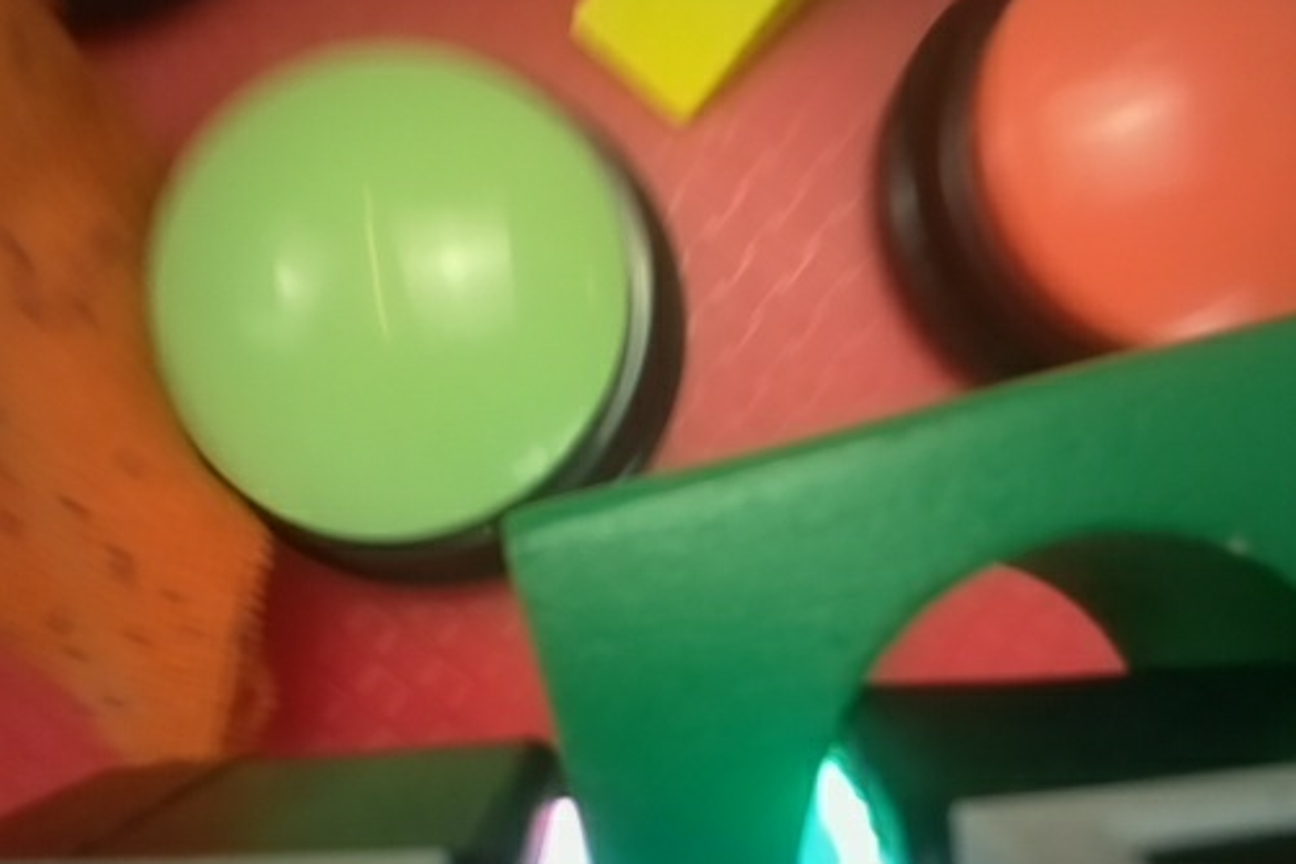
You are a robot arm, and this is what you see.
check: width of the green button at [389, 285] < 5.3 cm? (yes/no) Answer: no
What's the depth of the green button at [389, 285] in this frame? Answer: 11.6 cm
